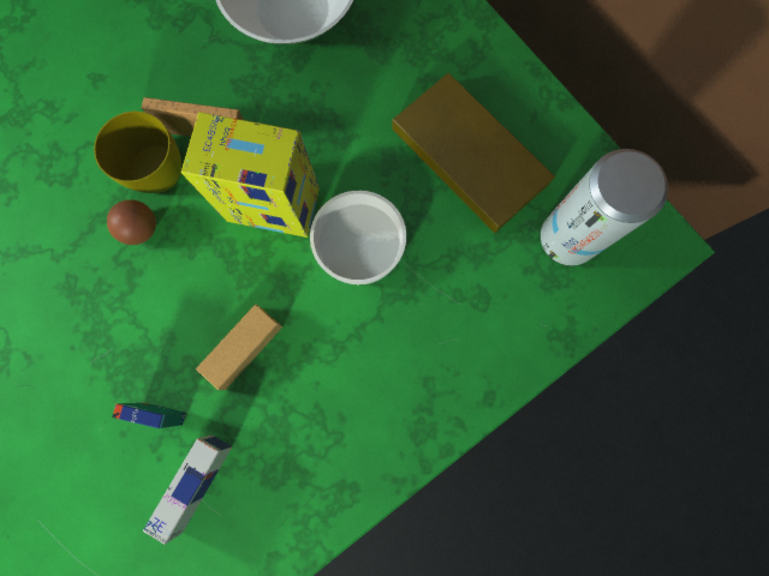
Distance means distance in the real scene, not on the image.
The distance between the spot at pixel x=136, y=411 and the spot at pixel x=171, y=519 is 8.7 centimetres.
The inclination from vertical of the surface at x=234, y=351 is 90 deg.
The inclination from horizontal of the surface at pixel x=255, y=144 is 0 deg.
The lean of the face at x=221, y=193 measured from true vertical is 0 deg.
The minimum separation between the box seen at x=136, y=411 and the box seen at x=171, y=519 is 2.7 centimetres.
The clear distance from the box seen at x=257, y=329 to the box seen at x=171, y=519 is 3.9 centimetres.
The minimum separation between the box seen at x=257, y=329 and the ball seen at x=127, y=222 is 11.4 centimetres.
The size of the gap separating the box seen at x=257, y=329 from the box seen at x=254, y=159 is 7.1 centimetres.
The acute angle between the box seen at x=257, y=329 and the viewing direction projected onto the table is 44 deg.
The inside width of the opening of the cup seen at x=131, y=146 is 6.2 centimetres.
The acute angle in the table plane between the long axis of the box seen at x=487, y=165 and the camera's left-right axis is 48 deg.
